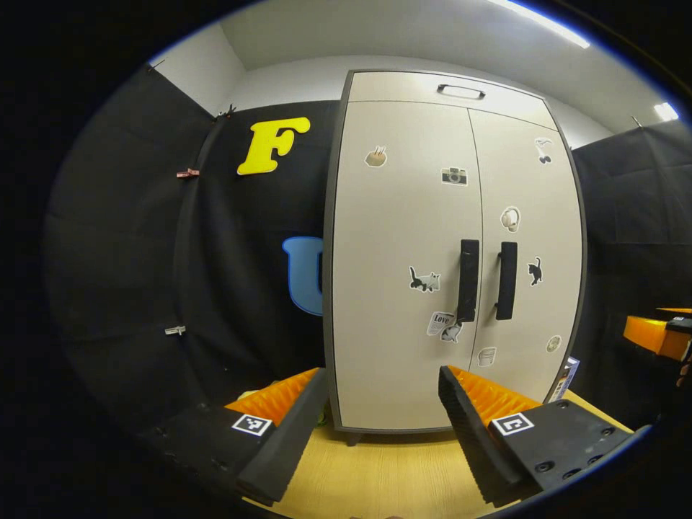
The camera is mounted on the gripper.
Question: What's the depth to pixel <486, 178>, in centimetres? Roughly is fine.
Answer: 34 cm

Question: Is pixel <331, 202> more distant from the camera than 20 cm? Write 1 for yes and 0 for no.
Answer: 1

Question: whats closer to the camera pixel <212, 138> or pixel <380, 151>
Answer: Pixel <380, 151>

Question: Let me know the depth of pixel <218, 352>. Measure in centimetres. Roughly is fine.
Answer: 82 cm

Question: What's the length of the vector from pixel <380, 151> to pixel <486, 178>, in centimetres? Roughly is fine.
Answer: 20 cm

